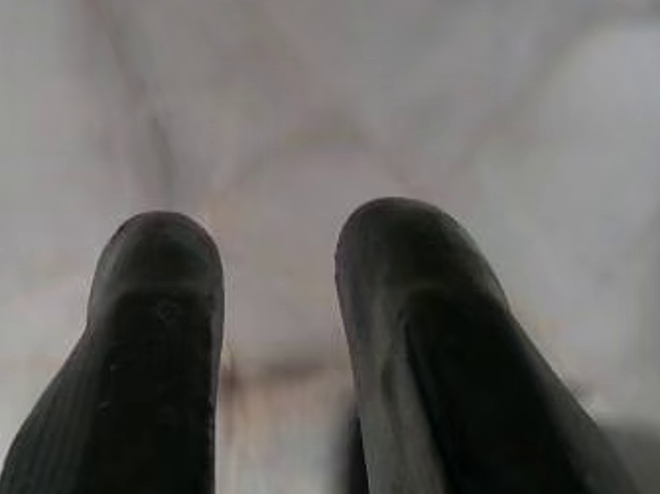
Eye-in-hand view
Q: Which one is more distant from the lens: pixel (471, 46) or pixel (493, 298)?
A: pixel (471, 46)
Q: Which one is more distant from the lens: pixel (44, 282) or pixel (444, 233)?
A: pixel (44, 282)
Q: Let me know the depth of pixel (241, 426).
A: 65.5 centimetres
